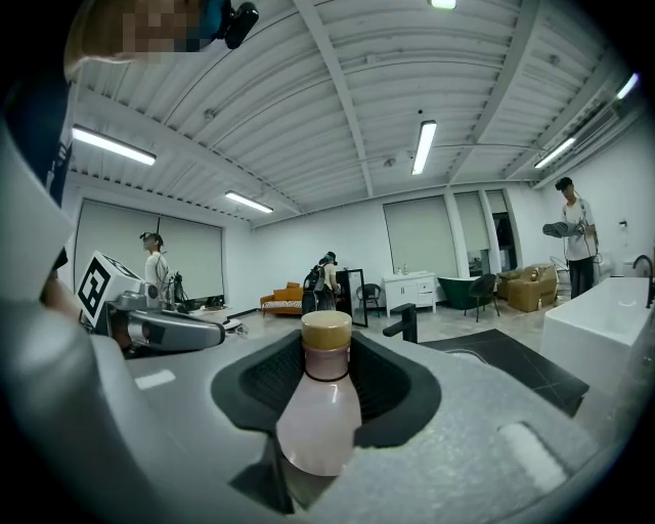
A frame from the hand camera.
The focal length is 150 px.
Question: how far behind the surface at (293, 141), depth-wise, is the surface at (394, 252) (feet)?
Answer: 5.1 ft

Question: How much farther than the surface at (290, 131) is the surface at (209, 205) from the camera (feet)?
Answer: 4.8 ft

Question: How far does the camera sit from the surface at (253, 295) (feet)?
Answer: 14.8 ft

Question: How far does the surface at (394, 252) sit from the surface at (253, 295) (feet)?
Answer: 13.9 ft

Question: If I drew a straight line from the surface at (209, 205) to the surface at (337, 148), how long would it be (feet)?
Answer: 10.4 ft

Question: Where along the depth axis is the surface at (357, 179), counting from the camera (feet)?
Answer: 9.6 ft

